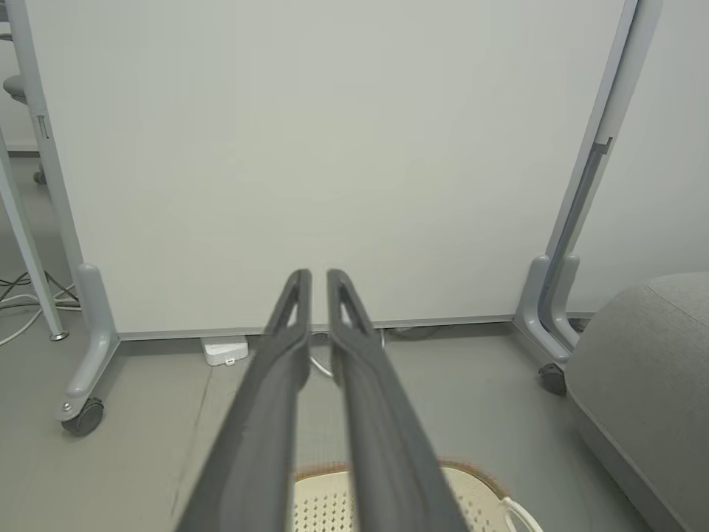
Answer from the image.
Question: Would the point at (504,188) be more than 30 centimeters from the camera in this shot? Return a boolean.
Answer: true

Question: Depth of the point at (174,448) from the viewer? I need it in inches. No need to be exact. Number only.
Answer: 24

